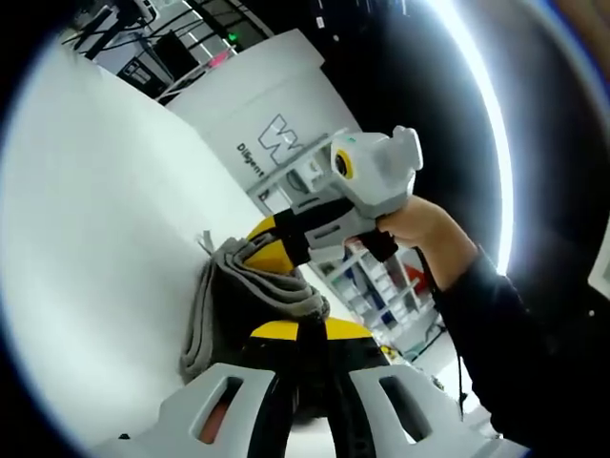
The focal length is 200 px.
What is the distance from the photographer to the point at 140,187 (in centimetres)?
15.6

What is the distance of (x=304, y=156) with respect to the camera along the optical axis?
207.5 centimetres

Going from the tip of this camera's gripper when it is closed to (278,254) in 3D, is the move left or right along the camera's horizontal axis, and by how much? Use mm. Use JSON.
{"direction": "left", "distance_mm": 26}

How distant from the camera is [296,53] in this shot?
78.80 inches

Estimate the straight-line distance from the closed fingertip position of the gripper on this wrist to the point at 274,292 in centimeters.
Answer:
2.2

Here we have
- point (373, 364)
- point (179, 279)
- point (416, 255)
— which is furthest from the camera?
point (416, 255)

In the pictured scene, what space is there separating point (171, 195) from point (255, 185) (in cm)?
253.6

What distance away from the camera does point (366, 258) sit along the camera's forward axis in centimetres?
324.0

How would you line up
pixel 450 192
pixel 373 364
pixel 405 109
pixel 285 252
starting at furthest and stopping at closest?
1. pixel 450 192
2. pixel 405 109
3. pixel 285 252
4. pixel 373 364

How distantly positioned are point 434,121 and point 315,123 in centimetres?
162.9

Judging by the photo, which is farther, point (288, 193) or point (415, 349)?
point (288, 193)

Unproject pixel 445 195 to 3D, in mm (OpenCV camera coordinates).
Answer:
(1972, -474, 2402)

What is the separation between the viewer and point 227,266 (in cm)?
17.0

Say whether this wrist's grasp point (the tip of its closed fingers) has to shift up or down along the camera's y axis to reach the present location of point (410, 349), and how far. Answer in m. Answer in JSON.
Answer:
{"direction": "down", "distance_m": 1.225}

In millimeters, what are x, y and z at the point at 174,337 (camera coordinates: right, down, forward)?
(-84, 69, 93)

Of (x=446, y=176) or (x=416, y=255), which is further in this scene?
(x=416, y=255)

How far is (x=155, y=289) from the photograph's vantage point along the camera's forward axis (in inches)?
4.17

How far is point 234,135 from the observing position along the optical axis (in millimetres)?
2321

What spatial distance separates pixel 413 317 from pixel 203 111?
5.886m

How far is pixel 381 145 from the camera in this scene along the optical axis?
0.156 meters

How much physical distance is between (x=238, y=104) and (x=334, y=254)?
259.0 centimetres

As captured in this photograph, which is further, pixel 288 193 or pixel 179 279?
pixel 288 193

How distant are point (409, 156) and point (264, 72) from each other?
9.000 feet

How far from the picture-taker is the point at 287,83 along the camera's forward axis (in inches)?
89.35

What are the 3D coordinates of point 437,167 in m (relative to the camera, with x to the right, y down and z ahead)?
(1.719, -0.804, 2.203)

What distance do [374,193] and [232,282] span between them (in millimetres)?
144

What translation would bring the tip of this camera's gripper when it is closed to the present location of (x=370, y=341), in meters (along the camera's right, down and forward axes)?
(0.031, 0.001, -0.046)
